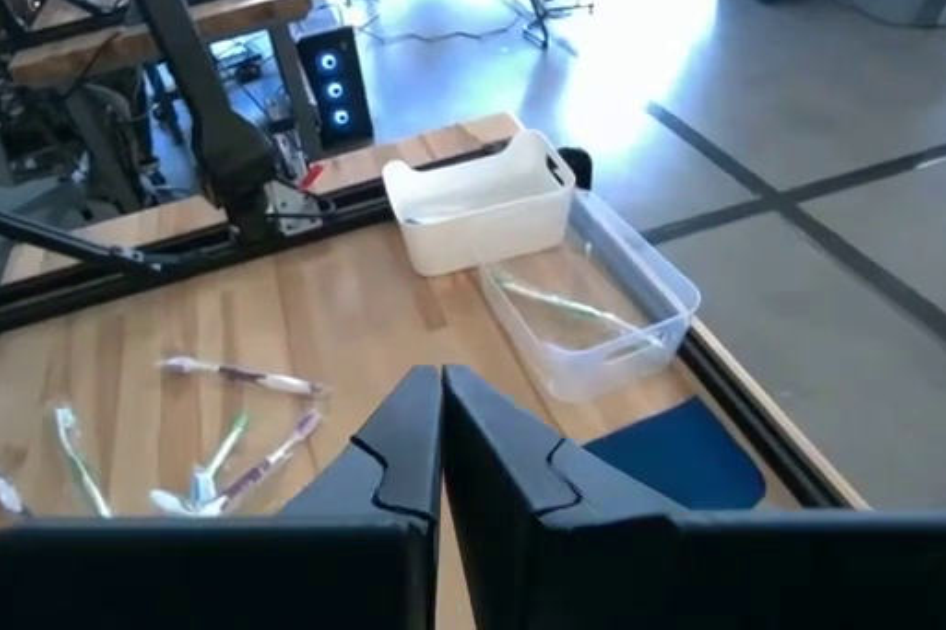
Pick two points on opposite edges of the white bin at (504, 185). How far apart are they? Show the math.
Real span ≈ 19.4 cm
Opposite edges: (398, 222), (574, 181)
Span in the image = √((574 - 398)² + (222 - 181)²) = 181 px
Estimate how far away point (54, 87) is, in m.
1.552
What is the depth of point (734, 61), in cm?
260.1
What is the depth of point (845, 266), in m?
1.668
